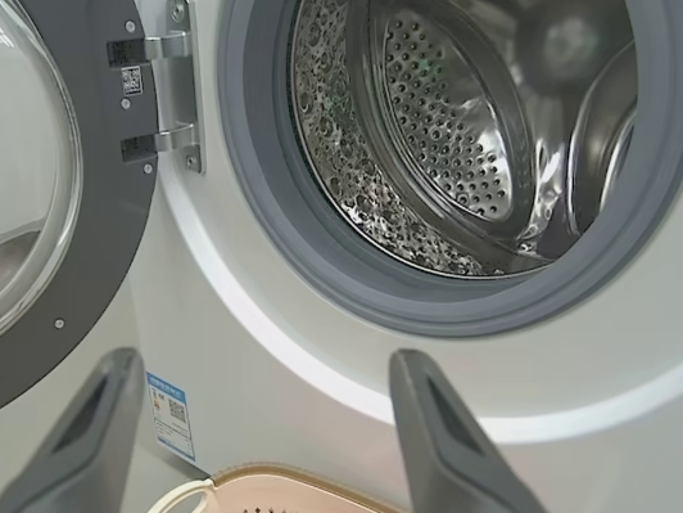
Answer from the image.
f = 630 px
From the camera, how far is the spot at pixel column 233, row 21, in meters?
Around 0.490 meters.
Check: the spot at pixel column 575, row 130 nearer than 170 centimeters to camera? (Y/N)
Y.
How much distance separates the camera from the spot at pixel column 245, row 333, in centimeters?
Around 55.4 centimeters.
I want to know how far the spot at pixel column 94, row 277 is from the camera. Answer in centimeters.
Around 49.6 centimeters.
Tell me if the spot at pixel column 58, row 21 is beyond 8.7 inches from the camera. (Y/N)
Y.
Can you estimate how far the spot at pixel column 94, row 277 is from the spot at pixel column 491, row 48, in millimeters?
Around 544 millimeters.
